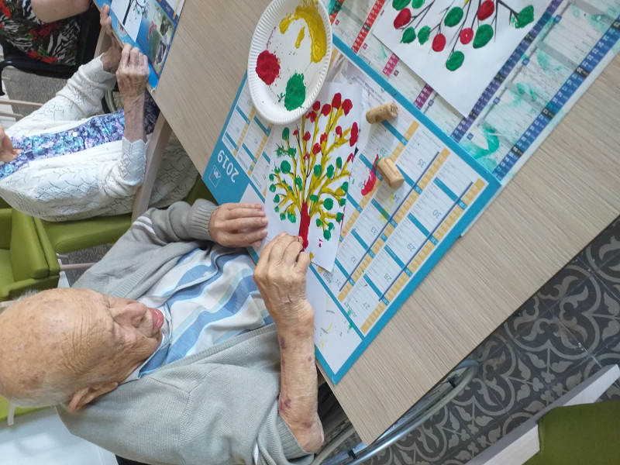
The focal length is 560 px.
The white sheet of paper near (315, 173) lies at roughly 0.824 m from the camera.
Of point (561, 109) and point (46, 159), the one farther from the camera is point (46, 159).
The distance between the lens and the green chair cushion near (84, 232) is 1.296 m.
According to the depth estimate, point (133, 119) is 1.248 m from the camera.
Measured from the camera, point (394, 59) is 0.726 m away.
